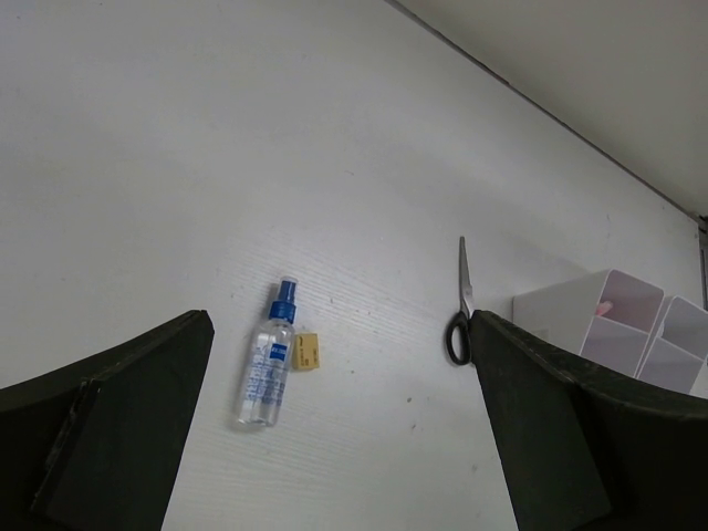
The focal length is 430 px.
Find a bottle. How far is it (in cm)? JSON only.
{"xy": [271, 349], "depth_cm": 36.5}
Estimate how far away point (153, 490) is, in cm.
10.8
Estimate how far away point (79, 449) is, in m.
0.080
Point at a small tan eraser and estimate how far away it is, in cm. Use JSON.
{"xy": [305, 358], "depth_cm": 39.5}
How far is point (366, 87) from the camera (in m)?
0.522
